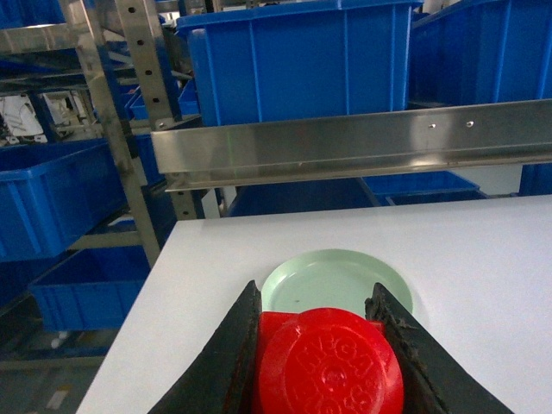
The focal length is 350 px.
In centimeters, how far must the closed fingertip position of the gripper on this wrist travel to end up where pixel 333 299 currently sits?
35.6

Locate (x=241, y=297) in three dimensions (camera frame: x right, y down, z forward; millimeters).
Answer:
(-10, 21, 85)

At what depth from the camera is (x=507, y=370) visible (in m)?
0.343

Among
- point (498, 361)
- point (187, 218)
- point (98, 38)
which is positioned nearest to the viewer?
point (498, 361)

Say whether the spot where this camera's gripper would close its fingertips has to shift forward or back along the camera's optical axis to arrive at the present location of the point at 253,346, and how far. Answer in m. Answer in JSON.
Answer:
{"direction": "back", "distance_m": 0.026}

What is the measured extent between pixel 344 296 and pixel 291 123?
268 millimetres

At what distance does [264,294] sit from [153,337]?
0.482 feet

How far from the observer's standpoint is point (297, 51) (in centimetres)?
49.4

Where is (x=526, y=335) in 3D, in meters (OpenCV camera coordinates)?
(0.269, 0.136, 0.376)

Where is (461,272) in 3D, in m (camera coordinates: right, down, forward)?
(0.247, 0.081, 0.472)

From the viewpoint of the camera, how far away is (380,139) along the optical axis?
1.756 feet

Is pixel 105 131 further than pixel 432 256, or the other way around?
pixel 105 131

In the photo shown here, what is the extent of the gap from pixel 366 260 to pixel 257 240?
0.191 m

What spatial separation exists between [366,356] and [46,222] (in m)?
0.740

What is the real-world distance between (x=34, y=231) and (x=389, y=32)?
69.5 cm

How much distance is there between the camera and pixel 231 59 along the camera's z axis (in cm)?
50.4

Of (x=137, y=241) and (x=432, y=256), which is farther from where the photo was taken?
(x=137, y=241)

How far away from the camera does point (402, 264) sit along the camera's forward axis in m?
0.495

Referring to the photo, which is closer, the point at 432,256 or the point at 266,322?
the point at 266,322

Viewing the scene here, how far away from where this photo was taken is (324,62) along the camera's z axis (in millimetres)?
499

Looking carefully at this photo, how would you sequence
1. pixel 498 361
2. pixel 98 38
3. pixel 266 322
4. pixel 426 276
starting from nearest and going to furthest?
pixel 266 322 → pixel 498 361 → pixel 426 276 → pixel 98 38

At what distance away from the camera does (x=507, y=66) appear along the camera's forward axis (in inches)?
20.19

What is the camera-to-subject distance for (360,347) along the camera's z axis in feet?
0.229

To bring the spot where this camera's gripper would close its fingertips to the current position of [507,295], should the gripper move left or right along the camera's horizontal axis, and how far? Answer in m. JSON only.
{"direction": "right", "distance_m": 0.273}

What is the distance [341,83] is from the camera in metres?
0.510

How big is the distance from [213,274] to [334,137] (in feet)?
0.920

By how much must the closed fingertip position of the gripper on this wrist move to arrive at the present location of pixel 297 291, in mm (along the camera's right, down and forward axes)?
(11, 81, 355)
